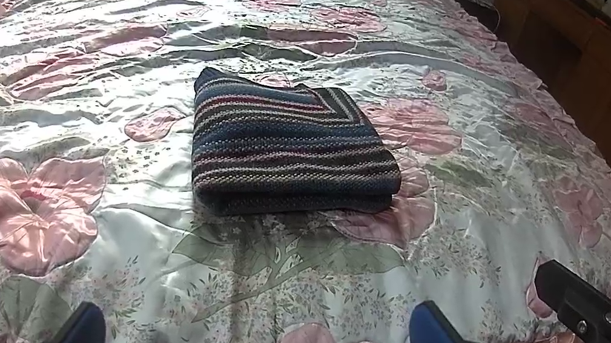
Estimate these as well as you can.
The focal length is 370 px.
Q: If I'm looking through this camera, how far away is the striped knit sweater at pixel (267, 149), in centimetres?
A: 47.3 cm.
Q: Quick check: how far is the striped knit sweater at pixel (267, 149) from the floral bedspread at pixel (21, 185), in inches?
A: 12.8 in.
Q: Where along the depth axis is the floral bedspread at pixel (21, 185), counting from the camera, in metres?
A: 0.409 m.
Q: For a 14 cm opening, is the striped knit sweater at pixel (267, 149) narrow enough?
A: No.
